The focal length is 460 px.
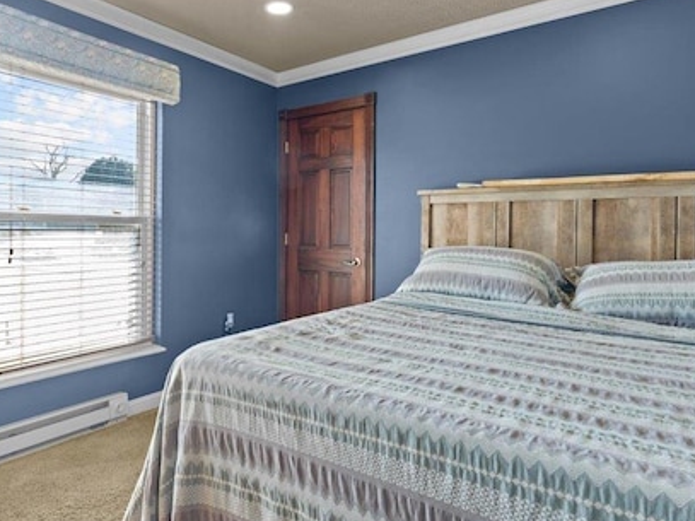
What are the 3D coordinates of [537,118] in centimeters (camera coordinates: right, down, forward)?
(110, -85, 291)

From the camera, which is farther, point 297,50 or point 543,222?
point 297,50

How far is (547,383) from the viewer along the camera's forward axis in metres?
1.23

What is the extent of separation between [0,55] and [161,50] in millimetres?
1050

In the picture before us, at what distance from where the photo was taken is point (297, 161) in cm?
381

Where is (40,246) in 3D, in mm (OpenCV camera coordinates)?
(-1683, -72, 2310)

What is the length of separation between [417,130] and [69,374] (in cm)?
270

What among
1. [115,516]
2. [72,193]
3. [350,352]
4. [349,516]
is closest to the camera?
[349,516]

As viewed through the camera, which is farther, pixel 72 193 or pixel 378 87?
pixel 378 87

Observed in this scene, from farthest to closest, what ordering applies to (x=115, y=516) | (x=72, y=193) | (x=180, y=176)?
1. (x=180, y=176)
2. (x=72, y=193)
3. (x=115, y=516)

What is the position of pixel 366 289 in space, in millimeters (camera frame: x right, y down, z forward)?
(115, 210, 3538)

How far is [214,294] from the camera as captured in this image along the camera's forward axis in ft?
11.1

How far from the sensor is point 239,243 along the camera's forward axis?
3.59 metres

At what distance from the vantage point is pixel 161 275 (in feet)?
9.71

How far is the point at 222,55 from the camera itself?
325cm

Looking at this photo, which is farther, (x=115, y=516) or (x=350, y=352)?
(x=115, y=516)

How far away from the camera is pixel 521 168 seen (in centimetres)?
297

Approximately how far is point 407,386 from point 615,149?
2214mm

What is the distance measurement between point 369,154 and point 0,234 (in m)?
2.43

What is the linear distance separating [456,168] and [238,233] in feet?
5.50

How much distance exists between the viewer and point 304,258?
3843 millimetres

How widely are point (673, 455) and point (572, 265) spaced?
1.95m

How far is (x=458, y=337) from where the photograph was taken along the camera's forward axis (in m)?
1.68
